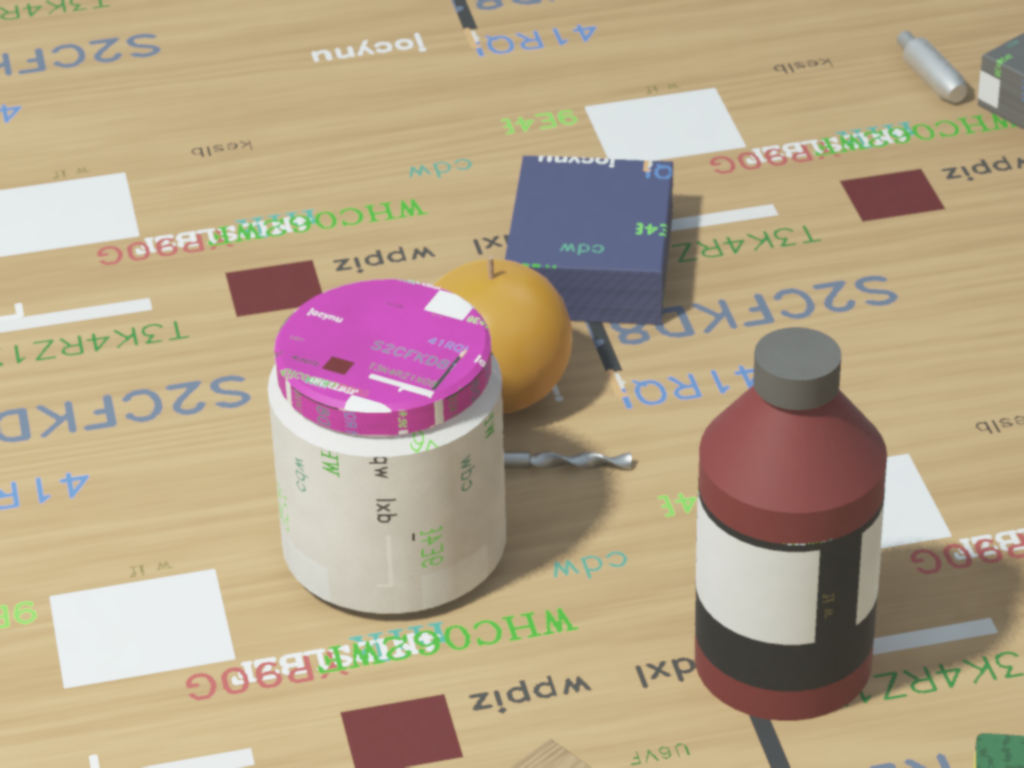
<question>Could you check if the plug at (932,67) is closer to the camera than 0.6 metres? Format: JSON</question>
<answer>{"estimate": false}</answer>
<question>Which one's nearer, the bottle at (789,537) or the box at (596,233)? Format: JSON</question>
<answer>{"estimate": "bottle"}</answer>
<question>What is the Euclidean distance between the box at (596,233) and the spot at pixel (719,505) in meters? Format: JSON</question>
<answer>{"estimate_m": 0.265}</answer>
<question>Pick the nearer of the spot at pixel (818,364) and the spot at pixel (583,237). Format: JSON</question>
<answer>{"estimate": "spot at pixel (818,364)"}</answer>
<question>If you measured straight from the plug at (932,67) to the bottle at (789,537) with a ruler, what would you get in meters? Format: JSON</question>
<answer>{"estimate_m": 0.441}</answer>
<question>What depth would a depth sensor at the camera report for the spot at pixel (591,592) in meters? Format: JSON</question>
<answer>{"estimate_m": 1.143}</answer>
